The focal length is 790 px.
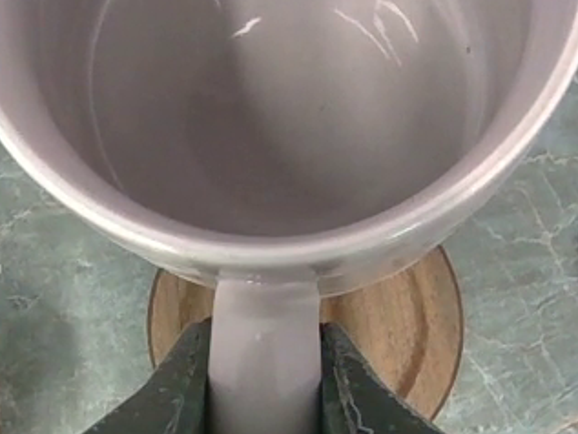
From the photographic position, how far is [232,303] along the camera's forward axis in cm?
11.4

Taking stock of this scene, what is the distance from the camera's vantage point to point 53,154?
108 millimetres

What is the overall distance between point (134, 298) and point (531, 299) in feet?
0.38

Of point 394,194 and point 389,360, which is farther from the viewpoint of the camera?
point 389,360

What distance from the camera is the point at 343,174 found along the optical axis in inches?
5.90

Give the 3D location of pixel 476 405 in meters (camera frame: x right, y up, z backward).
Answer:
(0.054, -0.055, -0.227)

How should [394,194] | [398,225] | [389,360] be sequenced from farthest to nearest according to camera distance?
1. [389,360]
2. [394,194]
3. [398,225]

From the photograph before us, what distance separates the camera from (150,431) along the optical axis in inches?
3.54

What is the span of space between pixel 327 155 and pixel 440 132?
0.02m

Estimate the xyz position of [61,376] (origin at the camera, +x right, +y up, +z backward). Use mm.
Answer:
(-68, -47, -230)

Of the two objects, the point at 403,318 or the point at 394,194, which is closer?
the point at 394,194

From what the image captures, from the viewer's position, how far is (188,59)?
0.15 metres

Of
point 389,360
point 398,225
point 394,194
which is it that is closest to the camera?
point 398,225

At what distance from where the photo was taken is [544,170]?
231 millimetres

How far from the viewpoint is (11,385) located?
0.23 metres

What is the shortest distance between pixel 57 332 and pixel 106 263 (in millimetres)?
25

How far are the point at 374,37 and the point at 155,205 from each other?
5.2cm

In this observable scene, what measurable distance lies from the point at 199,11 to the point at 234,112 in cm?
2.0

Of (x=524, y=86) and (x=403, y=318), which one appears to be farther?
(x=403, y=318)

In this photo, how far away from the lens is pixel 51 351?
23.1 centimetres

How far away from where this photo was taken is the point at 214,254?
0.10 m

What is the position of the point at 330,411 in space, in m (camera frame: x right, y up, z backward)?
(0.005, -0.024, -0.098)

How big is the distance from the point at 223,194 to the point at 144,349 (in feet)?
0.32
